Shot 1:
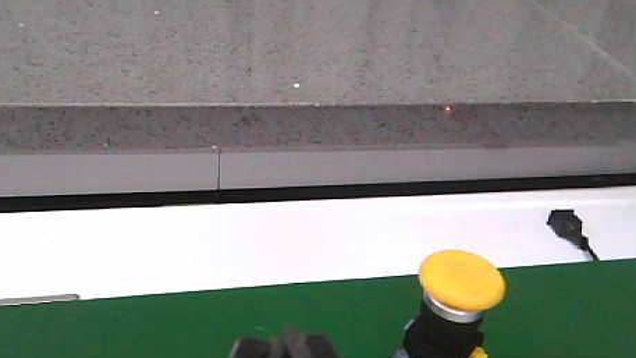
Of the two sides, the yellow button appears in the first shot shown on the right.
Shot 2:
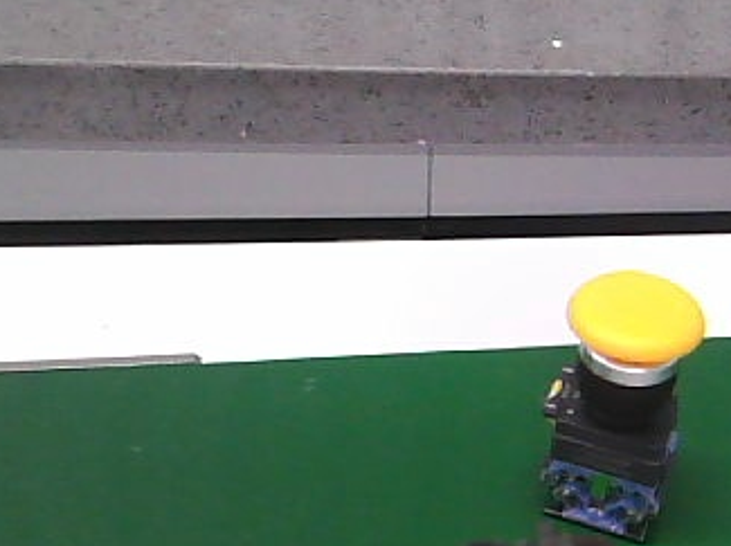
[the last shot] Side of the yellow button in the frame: right.
